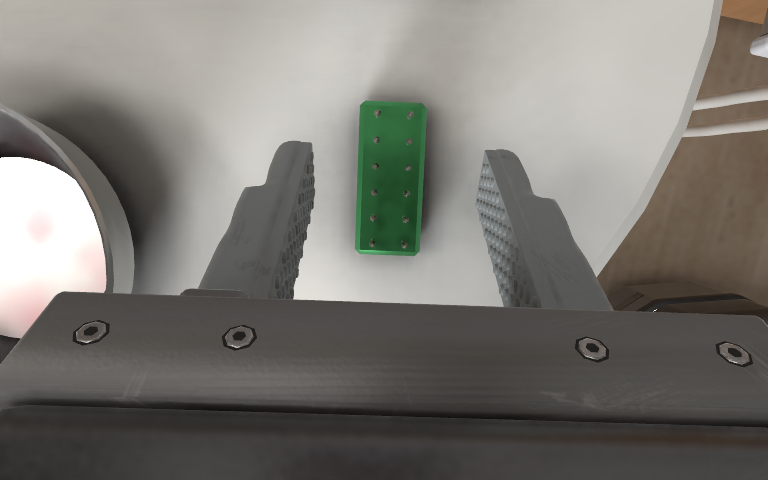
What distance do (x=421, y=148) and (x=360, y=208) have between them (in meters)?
0.033

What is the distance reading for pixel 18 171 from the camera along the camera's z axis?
205 mm

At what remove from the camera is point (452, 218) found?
8.39 inches

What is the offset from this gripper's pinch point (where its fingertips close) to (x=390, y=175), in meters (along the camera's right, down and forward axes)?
(-0.002, -0.004, 0.034)

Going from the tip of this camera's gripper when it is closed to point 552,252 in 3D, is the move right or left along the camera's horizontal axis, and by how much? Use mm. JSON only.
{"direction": "right", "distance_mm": 33}

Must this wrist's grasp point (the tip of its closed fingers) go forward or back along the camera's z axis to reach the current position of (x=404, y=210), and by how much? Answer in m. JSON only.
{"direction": "forward", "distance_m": 0.036}

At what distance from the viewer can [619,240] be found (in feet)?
0.723

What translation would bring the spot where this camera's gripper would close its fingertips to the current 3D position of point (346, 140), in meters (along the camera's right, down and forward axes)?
(-0.020, -0.020, 0.046)

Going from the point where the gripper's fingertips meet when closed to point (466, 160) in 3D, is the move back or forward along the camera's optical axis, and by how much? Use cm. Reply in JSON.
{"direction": "forward", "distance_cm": 4.8}

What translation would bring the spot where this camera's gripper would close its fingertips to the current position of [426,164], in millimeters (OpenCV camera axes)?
(14, -10, 48)

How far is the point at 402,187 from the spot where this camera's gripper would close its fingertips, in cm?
3.5

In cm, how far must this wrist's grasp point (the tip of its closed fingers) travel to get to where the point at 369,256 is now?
6.0

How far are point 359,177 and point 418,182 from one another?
2.3 centimetres

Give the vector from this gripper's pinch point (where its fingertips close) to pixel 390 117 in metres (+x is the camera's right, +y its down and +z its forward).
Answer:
(-0.002, -0.026, 0.032)

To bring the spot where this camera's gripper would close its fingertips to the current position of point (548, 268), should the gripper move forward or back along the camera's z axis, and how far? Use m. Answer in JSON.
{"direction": "back", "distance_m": 0.055}

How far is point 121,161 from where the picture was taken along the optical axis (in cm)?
20.8

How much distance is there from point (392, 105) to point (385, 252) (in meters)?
0.057

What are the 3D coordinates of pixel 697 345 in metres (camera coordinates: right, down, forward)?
(0.046, 0.015, 0.074)

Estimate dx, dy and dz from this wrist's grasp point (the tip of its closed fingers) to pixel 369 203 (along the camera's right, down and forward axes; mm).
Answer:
(-10, 7, 35)

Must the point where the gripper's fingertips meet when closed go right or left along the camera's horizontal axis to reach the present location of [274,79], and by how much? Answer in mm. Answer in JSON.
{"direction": "left", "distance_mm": 49}
